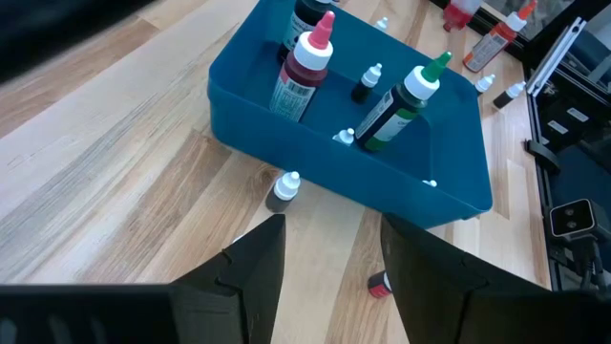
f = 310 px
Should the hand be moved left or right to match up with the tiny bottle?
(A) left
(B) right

A

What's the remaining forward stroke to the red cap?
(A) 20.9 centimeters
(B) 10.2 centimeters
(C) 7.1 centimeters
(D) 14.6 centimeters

D

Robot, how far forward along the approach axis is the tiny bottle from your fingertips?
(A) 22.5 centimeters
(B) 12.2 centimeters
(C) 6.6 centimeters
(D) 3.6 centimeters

B

